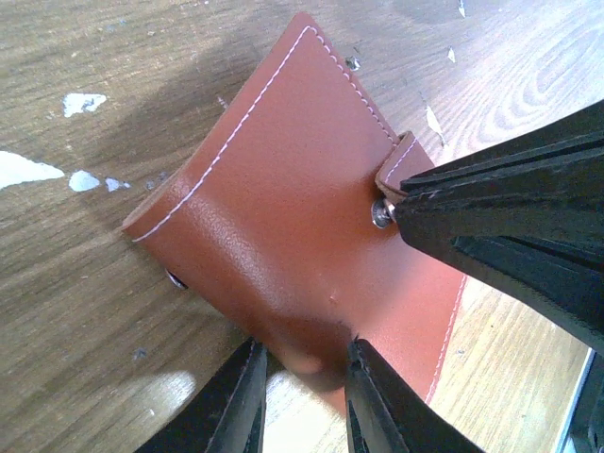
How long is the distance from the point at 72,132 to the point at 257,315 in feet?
0.176

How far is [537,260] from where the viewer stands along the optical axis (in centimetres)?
8.5

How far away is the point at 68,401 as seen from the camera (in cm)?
7.2

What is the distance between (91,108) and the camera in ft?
0.249

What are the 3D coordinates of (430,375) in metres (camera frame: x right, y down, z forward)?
(0.044, 0.048, 0.123)

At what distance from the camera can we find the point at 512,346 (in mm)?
195

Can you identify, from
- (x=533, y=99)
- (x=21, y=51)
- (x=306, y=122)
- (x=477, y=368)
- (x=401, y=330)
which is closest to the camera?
(x=21, y=51)

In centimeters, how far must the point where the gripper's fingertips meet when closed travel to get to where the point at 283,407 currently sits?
1.9

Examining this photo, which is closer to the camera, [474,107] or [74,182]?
[74,182]

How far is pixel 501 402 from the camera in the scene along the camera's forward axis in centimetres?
18.6

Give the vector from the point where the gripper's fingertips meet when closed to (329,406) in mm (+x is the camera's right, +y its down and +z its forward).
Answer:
(8, 20, 19)

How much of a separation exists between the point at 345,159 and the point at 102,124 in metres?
0.058

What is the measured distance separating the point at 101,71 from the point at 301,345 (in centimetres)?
7.5

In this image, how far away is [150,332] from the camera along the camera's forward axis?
0.082 m

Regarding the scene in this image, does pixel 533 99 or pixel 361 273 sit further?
pixel 533 99

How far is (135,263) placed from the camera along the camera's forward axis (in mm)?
81

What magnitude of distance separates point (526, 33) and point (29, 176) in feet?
0.844

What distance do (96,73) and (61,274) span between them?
1.65 inches

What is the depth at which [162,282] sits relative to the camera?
84 millimetres

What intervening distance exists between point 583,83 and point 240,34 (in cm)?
30.3

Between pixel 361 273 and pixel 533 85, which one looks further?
pixel 533 85

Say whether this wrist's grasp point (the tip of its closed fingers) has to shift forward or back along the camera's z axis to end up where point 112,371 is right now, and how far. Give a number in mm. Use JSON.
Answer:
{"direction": "back", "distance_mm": 18}

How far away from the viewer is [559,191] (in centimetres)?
6.2

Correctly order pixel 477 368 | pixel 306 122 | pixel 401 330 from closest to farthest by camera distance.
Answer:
pixel 306 122
pixel 401 330
pixel 477 368

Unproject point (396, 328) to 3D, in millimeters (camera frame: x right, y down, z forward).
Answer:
(29, 29, 110)

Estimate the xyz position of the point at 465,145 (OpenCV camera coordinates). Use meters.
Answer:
(0.076, -0.039, 0.169)

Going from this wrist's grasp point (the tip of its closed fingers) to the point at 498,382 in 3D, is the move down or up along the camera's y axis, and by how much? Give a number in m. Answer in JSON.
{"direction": "down", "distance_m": 0.042}
